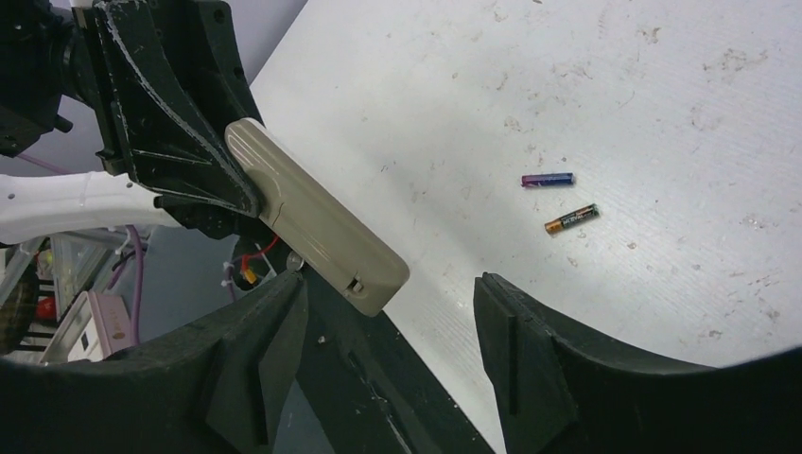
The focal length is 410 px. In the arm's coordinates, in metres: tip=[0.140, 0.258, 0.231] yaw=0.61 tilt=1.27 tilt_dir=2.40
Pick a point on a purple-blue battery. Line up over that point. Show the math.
Purple-blue battery: pixel (549, 179)
Where the gripper would land: (555, 326)
Gap right in the image: about 0.012 m
Gap up in the image: about 0.123 m
Image right, in the arm's axes = (cos(yaw), sin(yaw)) = (cos(0.61), sin(0.61)) = (0.820, 0.573)
Image up, in the arm's axes = (-sin(yaw), cos(yaw)) = (-0.573, 0.820)
Move = gap right * image right + gap up * image up = 0.012 * (0.820, 0.573) + 0.123 * (-0.573, 0.820) = (-0.061, 0.108) m
Target = tip + move = (0.140, 0.258) + (-0.061, 0.108) = (0.079, 0.366) m
Distance to move = sqrt((-0.061)^2 + 0.108^2) = 0.124 m
Lined up already (within 0.02 m)? 0.124 >= 0.02, so no
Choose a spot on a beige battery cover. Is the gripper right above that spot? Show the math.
Beige battery cover: pixel (363, 269)
Where the gripper would land: (555, 326)
Gap right in the image: about -0.048 m
Gap up in the image: about 0.018 m
Image right, in the arm's axes = (cos(yaw), sin(yaw)) = (cos(0.61), sin(0.61)) = (0.820, 0.573)
Image up, in the arm's axes = (-sin(yaw), cos(yaw)) = (-0.573, 0.820)
Move = gap right * image right + gap up * image up = -0.048 * (0.820, 0.573) + 0.018 * (-0.573, 0.820) = (-0.050, -0.013) m
Target = tip + move = (0.140, 0.258) + (-0.050, -0.013) = (0.090, 0.245) m
Distance to move = sqrt((-0.050)^2 + (-0.013)^2) = 0.052 m
Lined up (within 0.02 m)? 0.052 >= 0.02, so no
